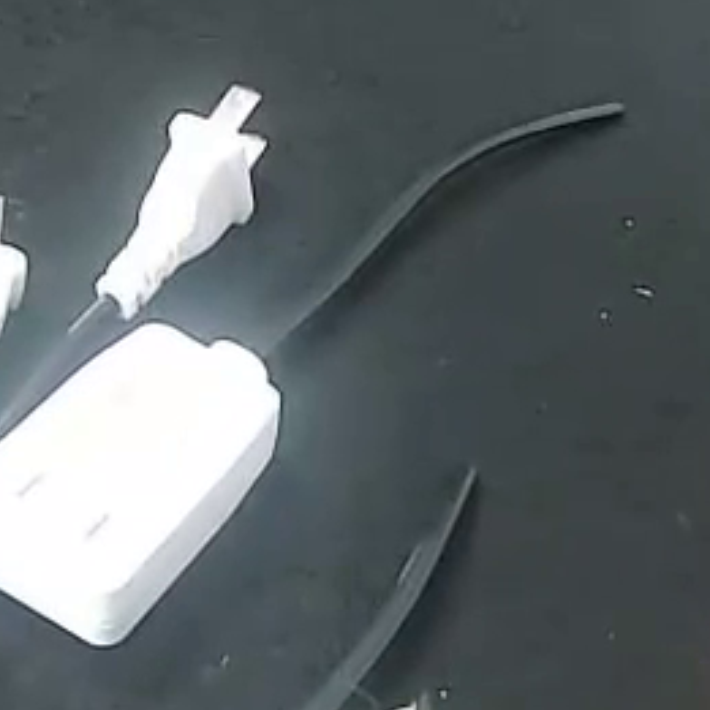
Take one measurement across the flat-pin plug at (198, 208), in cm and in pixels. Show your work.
Physical size ≈ 1.8 cm
Edges: (151, 186), (235, 225)
Size in the image = √((235 - 151)² + (225 - 186)²) = 93 px
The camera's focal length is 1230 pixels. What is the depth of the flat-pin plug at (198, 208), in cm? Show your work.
Depth = focal length × physical size / size in the image = 1230 × 1.8 / 93 = 23.8 cm
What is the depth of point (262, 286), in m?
0.240
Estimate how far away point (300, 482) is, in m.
0.219
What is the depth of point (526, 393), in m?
0.243
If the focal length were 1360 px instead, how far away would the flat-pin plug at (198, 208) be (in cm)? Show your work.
Depth = focal length × physical size / size in the image = 1360 × 1.8 / 93 = 26.3 cm
